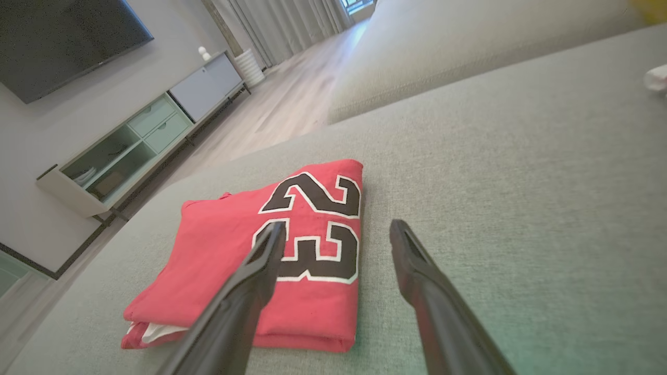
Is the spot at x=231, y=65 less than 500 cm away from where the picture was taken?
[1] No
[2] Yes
2
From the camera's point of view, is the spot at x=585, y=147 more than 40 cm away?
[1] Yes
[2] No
2
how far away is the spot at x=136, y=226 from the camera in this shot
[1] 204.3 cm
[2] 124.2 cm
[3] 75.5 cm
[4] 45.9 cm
4
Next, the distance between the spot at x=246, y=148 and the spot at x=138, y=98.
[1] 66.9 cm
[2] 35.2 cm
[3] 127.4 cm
3
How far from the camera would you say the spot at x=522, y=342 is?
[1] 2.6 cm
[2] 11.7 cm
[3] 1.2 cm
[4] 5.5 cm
2
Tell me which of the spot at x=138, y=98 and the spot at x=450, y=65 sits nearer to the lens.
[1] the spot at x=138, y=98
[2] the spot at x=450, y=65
2
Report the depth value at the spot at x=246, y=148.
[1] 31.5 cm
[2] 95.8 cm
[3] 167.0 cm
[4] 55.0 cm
3
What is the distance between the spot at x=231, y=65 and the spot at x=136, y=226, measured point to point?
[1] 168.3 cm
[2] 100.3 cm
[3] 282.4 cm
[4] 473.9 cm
3
